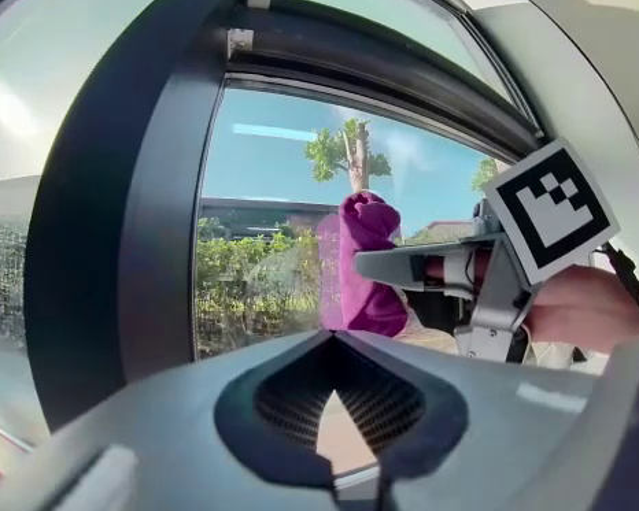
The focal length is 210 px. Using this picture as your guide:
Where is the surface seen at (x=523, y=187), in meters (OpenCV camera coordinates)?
(0.105, -0.033, 0.075)

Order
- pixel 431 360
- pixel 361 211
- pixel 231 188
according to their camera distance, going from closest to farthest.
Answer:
1. pixel 431 360
2. pixel 361 211
3. pixel 231 188

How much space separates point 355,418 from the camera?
94mm

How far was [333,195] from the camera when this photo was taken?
0.309 meters

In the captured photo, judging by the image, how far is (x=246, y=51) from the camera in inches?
8.19

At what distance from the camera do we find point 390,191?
0.343 metres

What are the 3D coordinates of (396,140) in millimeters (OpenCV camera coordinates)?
(146, -217, 339)

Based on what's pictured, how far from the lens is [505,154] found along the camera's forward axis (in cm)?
40.9

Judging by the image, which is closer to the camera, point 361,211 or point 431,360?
point 431,360

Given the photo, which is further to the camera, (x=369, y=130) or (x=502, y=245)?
(x=369, y=130)

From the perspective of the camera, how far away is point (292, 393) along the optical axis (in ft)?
0.260

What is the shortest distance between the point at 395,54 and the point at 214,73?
0.279 meters

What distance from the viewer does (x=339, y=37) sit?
0.662 feet

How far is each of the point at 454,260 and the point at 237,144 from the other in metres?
0.288

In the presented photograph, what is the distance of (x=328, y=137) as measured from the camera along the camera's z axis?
301mm

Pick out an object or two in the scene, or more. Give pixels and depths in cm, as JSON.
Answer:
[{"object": "dark ribbed teardrop-shaped pocket", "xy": [281, 403], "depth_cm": 7.3}]

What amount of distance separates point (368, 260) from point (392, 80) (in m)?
0.320

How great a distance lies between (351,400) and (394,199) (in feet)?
1.075
